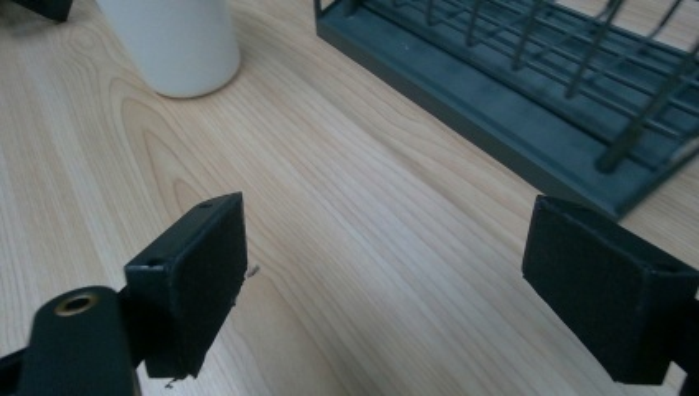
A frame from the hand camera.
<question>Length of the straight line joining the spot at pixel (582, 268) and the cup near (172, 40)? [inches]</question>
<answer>Around 8.6 in, point to point.</answer>
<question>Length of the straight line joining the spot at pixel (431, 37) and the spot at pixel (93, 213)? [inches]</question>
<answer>Around 8.5 in, point to point.</answer>
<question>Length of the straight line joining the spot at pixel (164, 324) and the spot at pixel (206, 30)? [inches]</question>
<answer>Around 7.6 in, point to point.</answer>
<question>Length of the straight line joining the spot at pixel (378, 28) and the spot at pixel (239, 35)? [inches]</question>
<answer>Around 4.4 in, point to point.</answer>
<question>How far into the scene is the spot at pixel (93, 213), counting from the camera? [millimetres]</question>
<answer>Around 180 mm.</answer>
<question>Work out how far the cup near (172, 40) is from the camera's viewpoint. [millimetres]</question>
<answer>About 198 mm.</answer>
